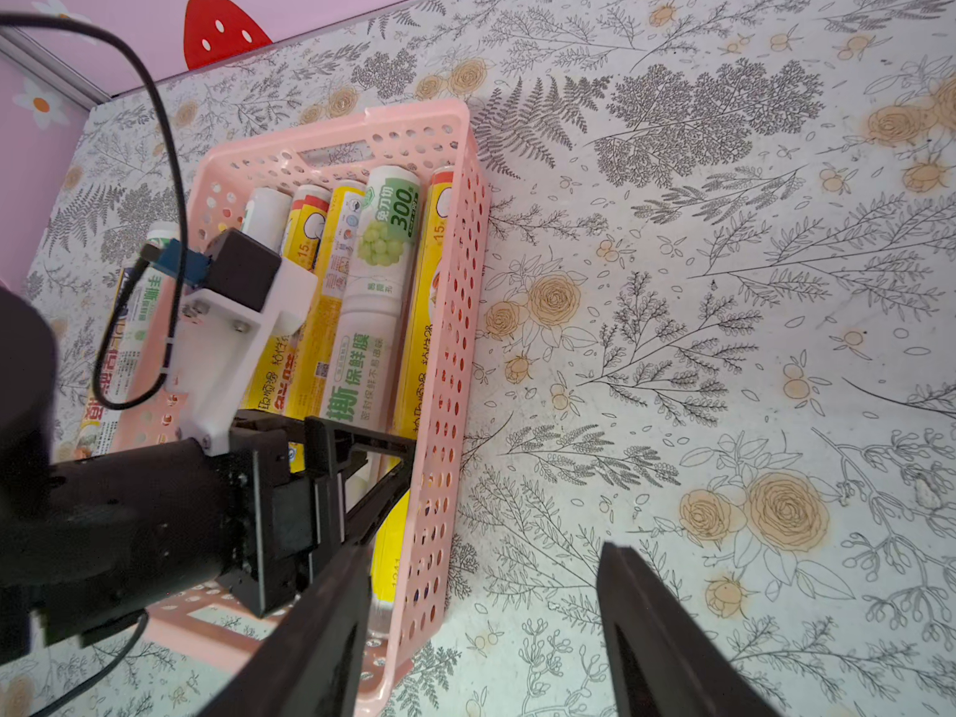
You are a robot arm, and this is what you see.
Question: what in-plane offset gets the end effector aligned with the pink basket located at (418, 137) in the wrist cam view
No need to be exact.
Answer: left 2 inches and up 3 inches

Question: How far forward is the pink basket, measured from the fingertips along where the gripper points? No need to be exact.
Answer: about 11 inches

